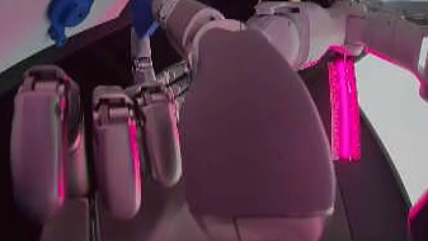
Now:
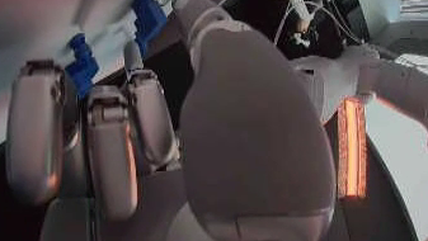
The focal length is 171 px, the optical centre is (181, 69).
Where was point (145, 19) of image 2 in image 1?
moved
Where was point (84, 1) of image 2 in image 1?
out of view
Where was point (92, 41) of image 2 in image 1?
out of view
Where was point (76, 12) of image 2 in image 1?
out of view
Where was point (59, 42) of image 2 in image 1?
out of view
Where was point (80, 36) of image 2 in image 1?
out of view
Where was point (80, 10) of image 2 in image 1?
out of view
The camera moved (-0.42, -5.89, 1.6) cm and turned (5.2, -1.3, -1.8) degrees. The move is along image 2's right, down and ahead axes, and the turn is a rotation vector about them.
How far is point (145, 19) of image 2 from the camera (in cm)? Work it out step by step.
In image 1: it moved, so can't triangulate
Depth by eye ≈ 11.8 cm
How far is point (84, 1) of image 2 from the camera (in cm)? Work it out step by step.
In image 1: out of view, so can't triangulate
Depth by eye ≈ 9.1 cm
